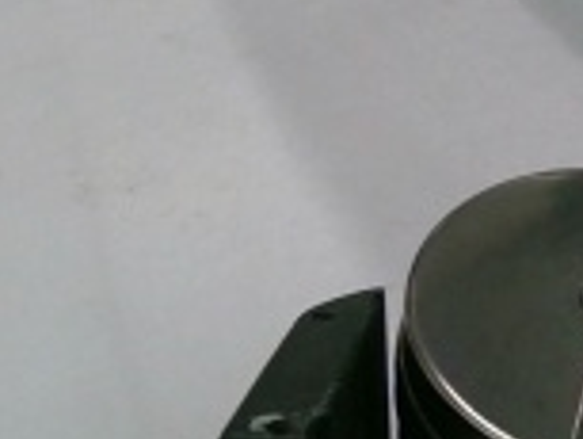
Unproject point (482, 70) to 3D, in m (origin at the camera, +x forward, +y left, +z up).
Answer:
(0.248, -0.057, 0.045)

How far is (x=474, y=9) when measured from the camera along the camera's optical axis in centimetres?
27.5

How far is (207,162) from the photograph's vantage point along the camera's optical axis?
0.228 m

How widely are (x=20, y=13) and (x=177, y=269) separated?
0.131 meters

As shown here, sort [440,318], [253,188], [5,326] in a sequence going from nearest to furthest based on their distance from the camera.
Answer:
[440,318] < [5,326] < [253,188]

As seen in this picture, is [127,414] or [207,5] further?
[207,5]

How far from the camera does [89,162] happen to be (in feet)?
0.765

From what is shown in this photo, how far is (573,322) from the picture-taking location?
0.231 feet

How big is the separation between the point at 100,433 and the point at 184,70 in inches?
4.90

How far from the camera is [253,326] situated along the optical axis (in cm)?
18.4

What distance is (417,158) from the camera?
0.221 meters

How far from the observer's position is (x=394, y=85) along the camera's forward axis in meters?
0.246

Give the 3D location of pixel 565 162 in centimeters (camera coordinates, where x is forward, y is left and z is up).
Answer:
(21.3, -7.2, 1.6)

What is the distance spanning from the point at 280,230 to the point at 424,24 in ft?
0.334

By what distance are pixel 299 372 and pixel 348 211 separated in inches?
5.03

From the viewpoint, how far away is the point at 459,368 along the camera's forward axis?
6.9 cm

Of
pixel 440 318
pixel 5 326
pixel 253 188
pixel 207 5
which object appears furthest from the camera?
pixel 207 5

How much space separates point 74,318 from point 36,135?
0.070m

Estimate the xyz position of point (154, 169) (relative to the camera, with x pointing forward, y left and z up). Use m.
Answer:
(0.228, 0.033, 0.012)

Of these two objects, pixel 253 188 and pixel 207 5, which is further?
pixel 207 5

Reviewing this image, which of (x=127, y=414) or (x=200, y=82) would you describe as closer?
(x=127, y=414)

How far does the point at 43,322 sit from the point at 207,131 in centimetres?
7.1

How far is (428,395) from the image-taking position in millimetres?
70
